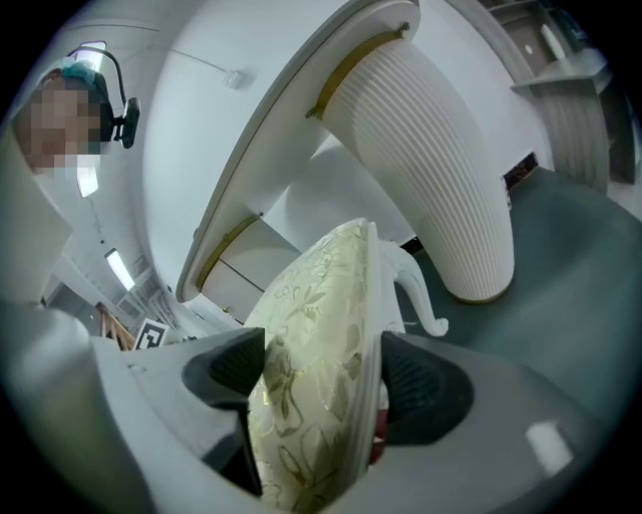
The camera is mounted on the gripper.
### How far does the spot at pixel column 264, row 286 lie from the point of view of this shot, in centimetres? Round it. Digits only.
48

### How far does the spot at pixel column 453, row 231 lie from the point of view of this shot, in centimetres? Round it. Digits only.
26

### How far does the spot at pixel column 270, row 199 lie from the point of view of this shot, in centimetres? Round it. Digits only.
62

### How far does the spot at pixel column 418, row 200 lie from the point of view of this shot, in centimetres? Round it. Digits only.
27

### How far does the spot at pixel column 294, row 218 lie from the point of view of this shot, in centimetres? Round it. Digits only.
84

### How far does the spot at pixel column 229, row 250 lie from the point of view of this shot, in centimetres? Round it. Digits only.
44

